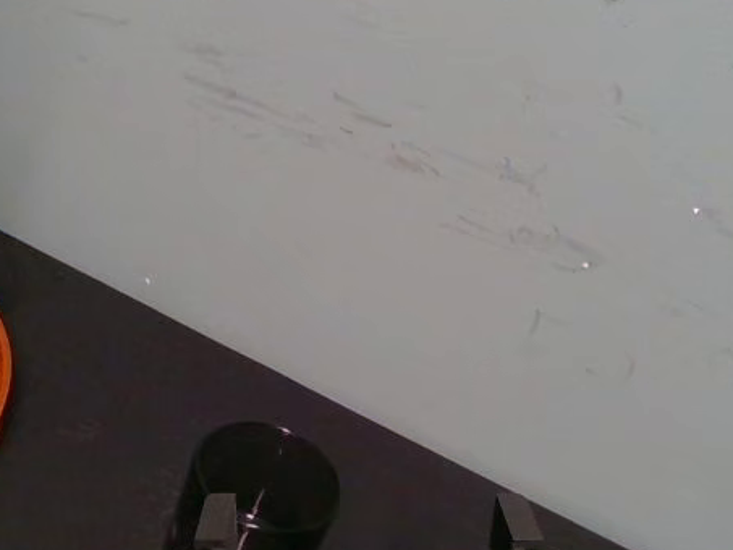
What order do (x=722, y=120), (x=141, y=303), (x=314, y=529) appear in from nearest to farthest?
(x=314, y=529) < (x=722, y=120) < (x=141, y=303)

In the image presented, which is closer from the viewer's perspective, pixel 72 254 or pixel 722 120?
pixel 722 120

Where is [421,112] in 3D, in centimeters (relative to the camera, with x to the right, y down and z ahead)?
(3.2, -9.6, 38.8)

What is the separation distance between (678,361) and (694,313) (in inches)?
1.26

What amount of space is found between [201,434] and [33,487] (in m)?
0.10

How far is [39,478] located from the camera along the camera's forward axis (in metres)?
0.29

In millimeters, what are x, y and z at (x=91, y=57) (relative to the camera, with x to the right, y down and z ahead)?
(-186, -147, 434)

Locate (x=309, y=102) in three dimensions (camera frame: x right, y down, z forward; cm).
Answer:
(-3.5, -10.7, 40.4)

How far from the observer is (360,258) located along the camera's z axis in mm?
424

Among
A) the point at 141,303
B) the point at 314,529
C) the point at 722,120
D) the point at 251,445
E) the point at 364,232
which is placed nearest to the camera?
the point at 314,529

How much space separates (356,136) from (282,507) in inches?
8.83

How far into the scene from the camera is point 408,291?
42.1 centimetres

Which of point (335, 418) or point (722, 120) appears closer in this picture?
point (722, 120)

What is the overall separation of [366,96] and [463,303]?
0.14m

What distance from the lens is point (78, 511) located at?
28.1 cm

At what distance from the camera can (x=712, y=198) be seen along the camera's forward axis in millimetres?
360

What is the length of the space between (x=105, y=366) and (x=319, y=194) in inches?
6.78

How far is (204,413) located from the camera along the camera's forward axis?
379 mm

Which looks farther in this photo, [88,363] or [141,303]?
[141,303]

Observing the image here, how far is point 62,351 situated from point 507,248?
28.0 cm

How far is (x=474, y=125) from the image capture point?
38.3cm

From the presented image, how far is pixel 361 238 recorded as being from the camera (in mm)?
419

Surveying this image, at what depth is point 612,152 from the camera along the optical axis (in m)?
0.37
